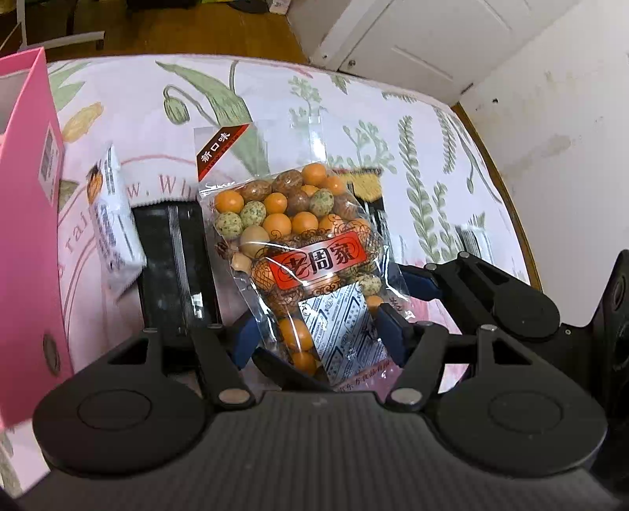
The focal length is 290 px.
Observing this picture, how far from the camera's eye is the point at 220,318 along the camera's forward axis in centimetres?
18.1

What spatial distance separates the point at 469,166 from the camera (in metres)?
0.438

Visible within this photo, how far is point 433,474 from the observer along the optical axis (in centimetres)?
3.6

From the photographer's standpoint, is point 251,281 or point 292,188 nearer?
point 251,281

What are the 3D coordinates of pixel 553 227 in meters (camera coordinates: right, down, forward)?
(1.218, -0.077, 1.151)

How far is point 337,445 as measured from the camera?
45 mm

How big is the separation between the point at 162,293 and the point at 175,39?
1144mm

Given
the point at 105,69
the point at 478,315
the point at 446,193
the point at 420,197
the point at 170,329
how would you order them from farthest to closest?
the point at 446,193 > the point at 420,197 > the point at 105,69 > the point at 170,329 > the point at 478,315

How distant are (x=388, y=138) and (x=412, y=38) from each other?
109.1 centimetres

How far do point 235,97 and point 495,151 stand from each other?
1606mm

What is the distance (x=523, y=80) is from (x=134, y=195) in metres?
1.782

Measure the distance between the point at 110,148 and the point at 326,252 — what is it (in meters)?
0.170

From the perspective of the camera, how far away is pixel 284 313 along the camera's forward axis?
14.0 centimetres

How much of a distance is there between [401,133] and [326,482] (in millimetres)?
408

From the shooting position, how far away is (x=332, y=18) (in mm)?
940

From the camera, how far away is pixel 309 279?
0.151 m

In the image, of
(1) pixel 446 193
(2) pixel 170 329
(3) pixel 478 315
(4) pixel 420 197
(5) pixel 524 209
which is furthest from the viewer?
(5) pixel 524 209

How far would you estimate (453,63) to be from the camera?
1.205m

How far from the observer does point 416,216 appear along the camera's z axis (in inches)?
12.61

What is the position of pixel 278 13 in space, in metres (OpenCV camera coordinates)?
(-0.206, -1.207, 1.200)

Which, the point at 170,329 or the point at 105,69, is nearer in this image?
the point at 170,329

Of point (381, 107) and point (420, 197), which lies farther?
point (381, 107)

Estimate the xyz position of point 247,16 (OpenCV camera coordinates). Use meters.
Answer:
(-0.337, -1.091, 1.081)
